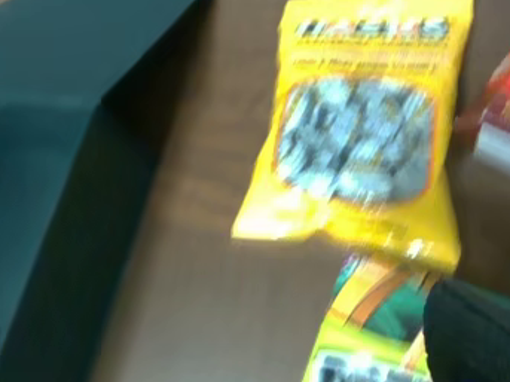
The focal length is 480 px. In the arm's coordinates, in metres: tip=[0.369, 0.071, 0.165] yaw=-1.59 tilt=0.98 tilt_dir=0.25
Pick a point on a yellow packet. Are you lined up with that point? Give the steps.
Yellow packet: at (350, 182)
Spot straight below the gripper: (314, 369)
Error right in the image ≈ 0.027 m
Error up in the image ≈ 0.086 m
Image right, in the arm's axes = (cos(yaw), sin(yaw)) = (cos(-1.59), sin(-1.59)) = (-0.019, -1.000)
Image up, in the arm's axes = (-sin(yaw), cos(yaw)) = (1.000, -0.019)
Move = error right × image right + error up × image up = 0.027 × (-0.019, -1.000) + 0.086 × (1.000, -0.019) = (0.085, -0.029) m
Target = tip + move = (0.369, 0.071) + (0.085, -0.029) = (0.454, 0.042) m
Distance to move = √(0.085² + (-0.029)²) = 0.090 m
Lined up (within 0.02 m)? 0.090 ≥ 0.02, so no
